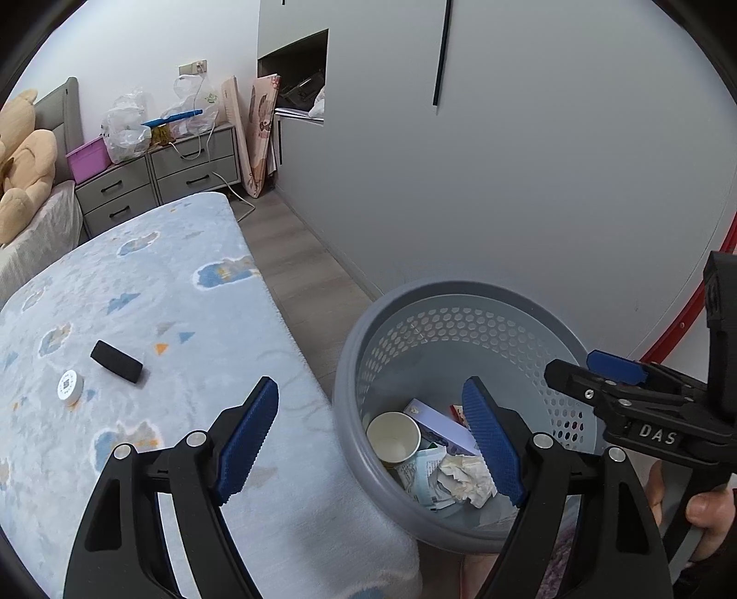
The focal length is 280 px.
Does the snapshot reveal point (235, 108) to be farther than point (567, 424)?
Yes

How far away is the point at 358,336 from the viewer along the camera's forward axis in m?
0.224

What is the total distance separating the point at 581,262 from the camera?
32.5 centimetres

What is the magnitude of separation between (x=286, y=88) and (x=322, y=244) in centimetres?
85.3

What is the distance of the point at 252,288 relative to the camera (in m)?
0.283

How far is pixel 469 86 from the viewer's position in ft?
1.136

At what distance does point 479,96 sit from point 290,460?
21.59 inches

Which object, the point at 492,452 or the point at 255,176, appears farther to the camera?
the point at 255,176

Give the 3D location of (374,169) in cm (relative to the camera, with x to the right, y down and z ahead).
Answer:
(1.0, -37.7, 67.0)

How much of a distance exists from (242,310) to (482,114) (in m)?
0.466

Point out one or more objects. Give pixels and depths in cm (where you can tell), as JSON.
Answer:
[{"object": "black block", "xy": [116, 362]}, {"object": "white round disc", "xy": [70, 388]}, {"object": "blue patterned table", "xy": [152, 295], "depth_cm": 26.5}]

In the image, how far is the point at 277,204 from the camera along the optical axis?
4.555 feet

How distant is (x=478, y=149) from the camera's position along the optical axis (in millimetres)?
401

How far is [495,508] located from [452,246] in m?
0.481

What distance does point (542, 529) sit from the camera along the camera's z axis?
39mm

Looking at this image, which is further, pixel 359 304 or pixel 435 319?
pixel 359 304

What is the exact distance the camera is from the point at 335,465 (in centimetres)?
17.2

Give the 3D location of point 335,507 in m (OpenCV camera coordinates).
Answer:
(-0.022, 0.124, 0.152)
